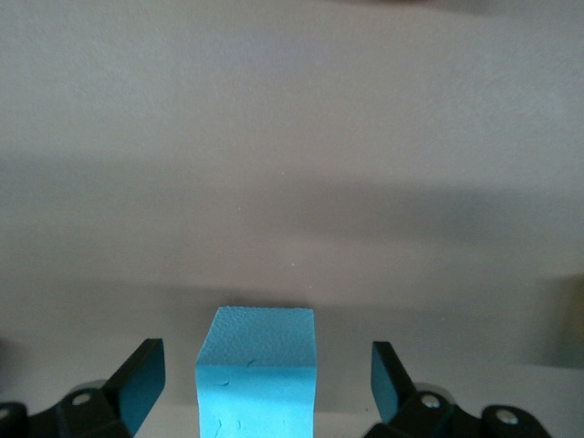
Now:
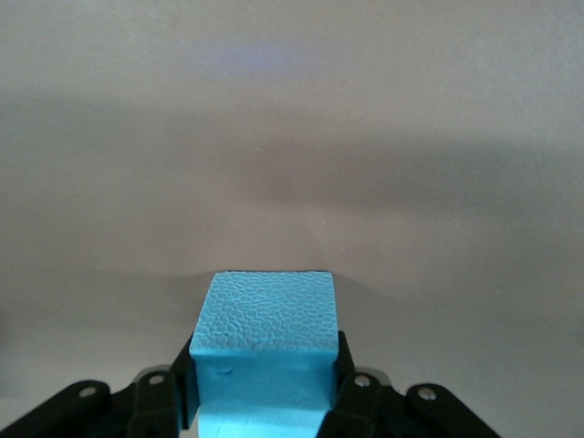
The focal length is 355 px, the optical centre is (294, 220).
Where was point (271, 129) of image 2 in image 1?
[246, 192]
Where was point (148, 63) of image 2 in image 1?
[151, 146]
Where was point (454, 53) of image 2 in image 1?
[381, 133]
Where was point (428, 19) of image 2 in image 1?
[359, 110]
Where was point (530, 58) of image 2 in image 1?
[439, 136]
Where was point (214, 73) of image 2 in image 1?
[202, 152]
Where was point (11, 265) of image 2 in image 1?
[36, 306]
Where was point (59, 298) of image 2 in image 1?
[74, 333]
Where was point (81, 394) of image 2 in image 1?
on the gripper
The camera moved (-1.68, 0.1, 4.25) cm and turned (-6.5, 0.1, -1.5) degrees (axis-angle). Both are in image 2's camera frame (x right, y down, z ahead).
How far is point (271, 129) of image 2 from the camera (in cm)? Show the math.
In image 1: (246, 192)
Lens distortion: small
Without the rotation = (246, 192) rotated by (6.5, -0.1, 1.5) degrees = (246, 150)
Shift in x = 246 - 271 = -25 px
Pixels from centre = 246 - 294 = -48 px
Depth = (focal length × move right - pixels from centre × move ahead) / shift = (355 × (-1.68) - (-48) × 4.25) / (-25) = (-596.4 - (-204)) / (-25) = -392.4 / (-25) = 15.7 cm
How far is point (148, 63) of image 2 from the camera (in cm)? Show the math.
In image 1: (151, 146)
Lens distortion: small
Without the rotation = (151, 146) rotated by (6.5, -0.1, 1.5) degrees = (148, 99)
Shift in y = 99 - 63 = 36 px
Pixels from centre = 99 - 220 = -121 px
Depth = (focal length × move down - pixels from centre × move ahead) / shift = (355 × 0.1 - (-121) × 4.25) / 36 = (35.5 - (-514.25)) / 36 = 549.75 / 36 = 15.3 cm
